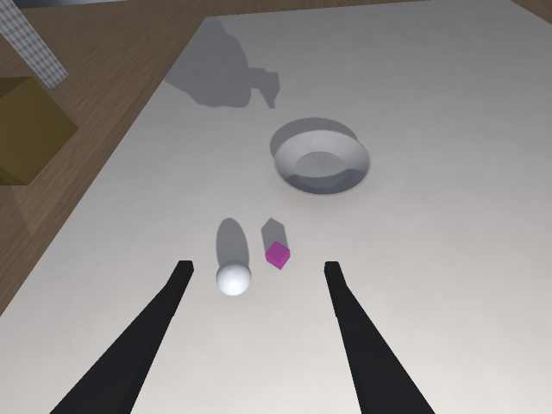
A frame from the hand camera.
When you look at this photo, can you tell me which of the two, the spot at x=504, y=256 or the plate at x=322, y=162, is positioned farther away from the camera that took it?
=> Looking at the spot at x=504, y=256 and the plate at x=322, y=162, the one further back is the plate at x=322, y=162.
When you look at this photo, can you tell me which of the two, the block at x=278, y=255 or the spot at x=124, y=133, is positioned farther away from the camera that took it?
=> Looking at the block at x=278, y=255 and the spot at x=124, y=133, the one further back is the spot at x=124, y=133.
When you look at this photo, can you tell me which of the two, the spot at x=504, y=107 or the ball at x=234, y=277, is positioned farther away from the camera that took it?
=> Looking at the spot at x=504, y=107 and the ball at x=234, y=277, the one further back is the spot at x=504, y=107.
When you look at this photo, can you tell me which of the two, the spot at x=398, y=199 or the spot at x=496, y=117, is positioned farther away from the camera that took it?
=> Looking at the spot at x=398, y=199 and the spot at x=496, y=117, the one further back is the spot at x=496, y=117.
